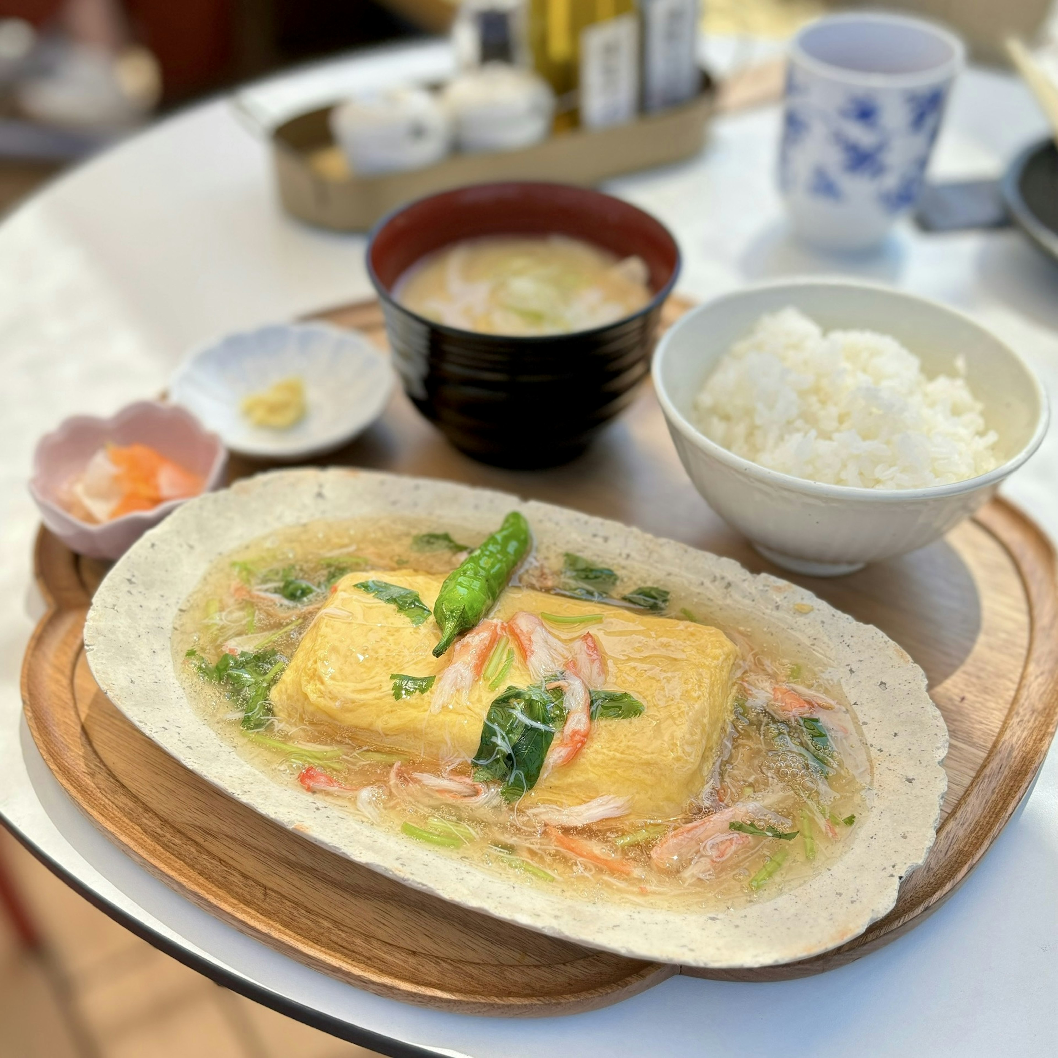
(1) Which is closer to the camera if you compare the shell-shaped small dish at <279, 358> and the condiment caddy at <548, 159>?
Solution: The shell-shaped small dish
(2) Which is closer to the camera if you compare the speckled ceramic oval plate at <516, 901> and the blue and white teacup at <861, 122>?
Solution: The speckled ceramic oval plate
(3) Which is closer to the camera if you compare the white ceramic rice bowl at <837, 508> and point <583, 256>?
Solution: The white ceramic rice bowl at <837, 508>
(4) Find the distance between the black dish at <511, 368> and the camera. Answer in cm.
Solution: 55.0 cm
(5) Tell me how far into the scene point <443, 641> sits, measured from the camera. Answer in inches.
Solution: 19.2 in
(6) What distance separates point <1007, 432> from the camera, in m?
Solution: 0.537 m
